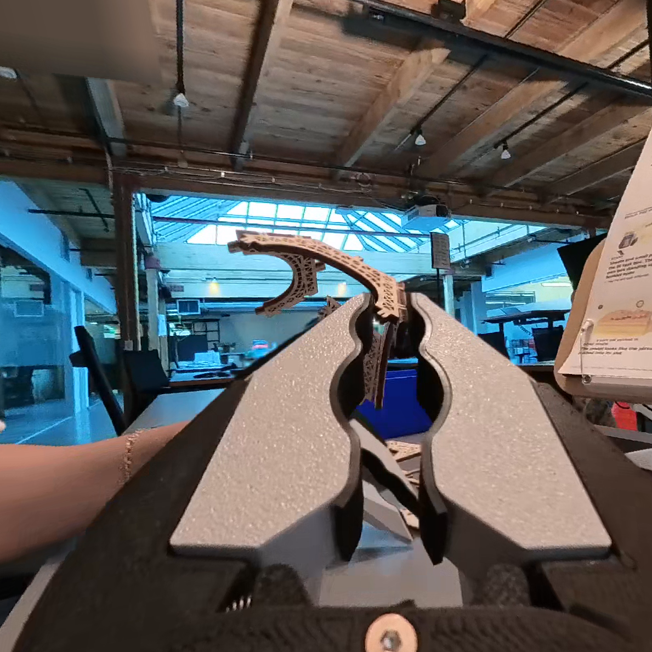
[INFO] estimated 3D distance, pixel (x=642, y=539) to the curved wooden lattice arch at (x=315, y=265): 12.5 cm
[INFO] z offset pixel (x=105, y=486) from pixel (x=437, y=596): 13.6 cm
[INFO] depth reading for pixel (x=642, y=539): 5.7 cm
